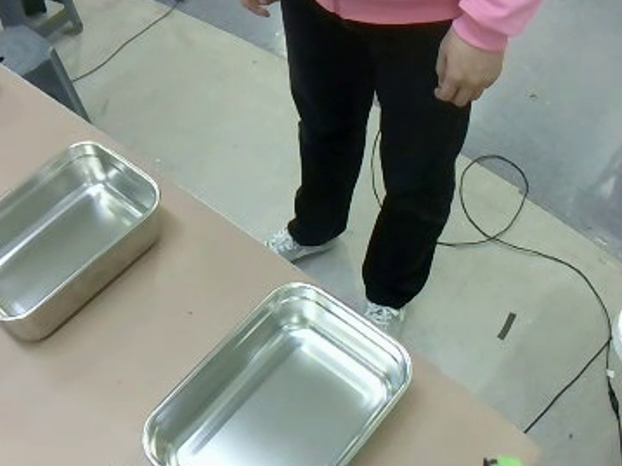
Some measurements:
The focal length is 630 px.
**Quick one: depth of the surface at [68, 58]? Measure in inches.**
87.6 in

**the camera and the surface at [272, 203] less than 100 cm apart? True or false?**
false

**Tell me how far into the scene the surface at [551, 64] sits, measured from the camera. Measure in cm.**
224.0 cm

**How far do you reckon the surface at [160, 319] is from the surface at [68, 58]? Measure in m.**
2.030 m

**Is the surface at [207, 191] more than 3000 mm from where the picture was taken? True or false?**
false

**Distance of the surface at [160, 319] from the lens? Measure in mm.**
521 mm

